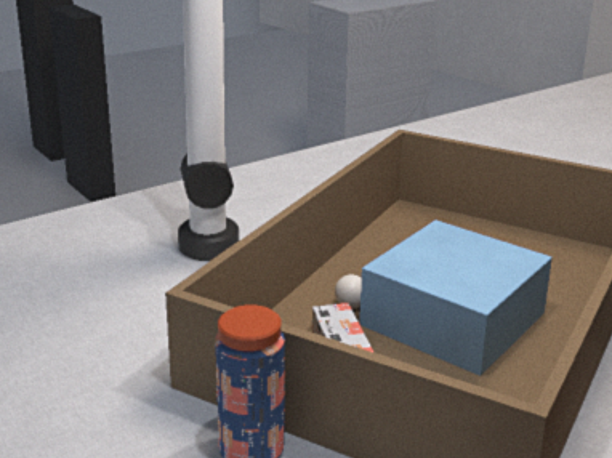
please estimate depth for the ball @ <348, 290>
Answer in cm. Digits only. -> 107.3
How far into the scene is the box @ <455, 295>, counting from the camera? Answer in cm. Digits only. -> 97.1
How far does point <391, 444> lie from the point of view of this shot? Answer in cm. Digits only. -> 82.1
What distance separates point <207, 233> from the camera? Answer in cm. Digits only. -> 121.0
